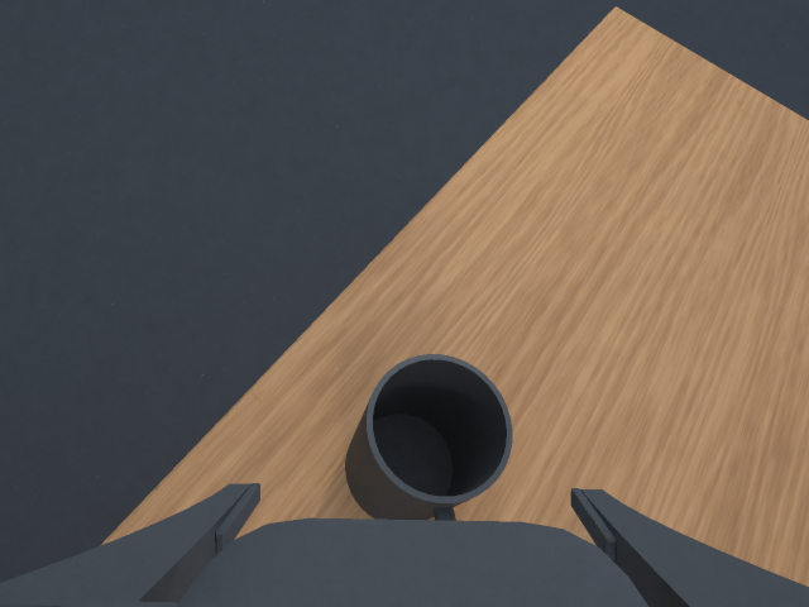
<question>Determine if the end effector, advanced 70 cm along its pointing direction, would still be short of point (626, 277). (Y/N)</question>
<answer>N</answer>
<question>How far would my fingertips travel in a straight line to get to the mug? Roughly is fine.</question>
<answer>around 21 cm</answer>
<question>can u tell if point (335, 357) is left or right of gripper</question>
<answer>left</answer>
